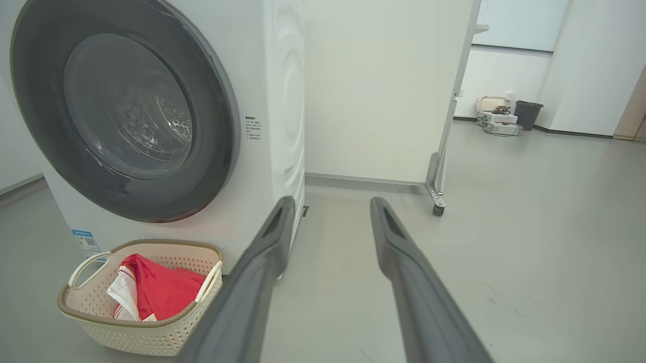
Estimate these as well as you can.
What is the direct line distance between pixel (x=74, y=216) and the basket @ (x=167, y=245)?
About 0.266m
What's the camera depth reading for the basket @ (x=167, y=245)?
About 0.614m
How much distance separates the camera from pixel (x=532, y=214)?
About 0.999m
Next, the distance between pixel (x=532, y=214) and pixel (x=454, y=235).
About 0.413m
